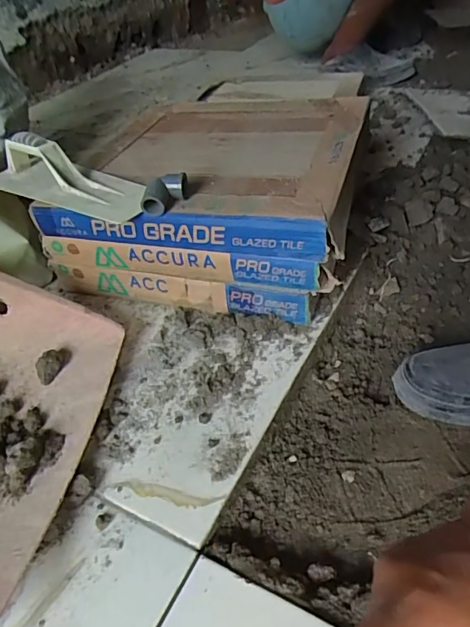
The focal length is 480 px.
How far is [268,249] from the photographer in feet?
1.886

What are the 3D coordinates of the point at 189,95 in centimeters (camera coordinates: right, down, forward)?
(-15.1, -72.6, 161.0)

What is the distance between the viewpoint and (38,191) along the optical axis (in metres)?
0.679

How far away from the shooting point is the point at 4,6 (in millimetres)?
1767

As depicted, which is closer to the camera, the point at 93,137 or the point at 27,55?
the point at 93,137

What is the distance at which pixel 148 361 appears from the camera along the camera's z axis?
0.627 m

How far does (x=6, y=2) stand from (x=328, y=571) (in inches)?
83.41

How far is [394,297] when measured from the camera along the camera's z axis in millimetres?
707

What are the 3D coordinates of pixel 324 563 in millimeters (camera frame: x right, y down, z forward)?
(83, 231, 447)

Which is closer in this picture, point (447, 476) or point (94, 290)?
point (447, 476)

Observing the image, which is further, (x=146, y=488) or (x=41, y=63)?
(x=41, y=63)

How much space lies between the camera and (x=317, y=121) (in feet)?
2.508

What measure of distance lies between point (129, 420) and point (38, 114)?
1315mm

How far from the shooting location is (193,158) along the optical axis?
28.53 inches

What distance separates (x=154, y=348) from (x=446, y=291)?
420 mm

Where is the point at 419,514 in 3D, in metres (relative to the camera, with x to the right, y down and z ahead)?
(0.182, 0.198, 0.477)

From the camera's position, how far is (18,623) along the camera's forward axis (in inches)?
16.08

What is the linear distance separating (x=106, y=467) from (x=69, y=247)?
335mm

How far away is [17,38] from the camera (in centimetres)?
180.4

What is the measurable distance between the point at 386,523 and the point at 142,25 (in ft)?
7.842

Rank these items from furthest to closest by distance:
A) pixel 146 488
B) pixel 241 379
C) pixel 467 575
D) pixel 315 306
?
pixel 315 306 → pixel 241 379 → pixel 146 488 → pixel 467 575

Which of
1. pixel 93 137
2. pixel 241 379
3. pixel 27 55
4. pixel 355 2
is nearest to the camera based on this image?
pixel 241 379

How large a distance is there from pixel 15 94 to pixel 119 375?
666mm
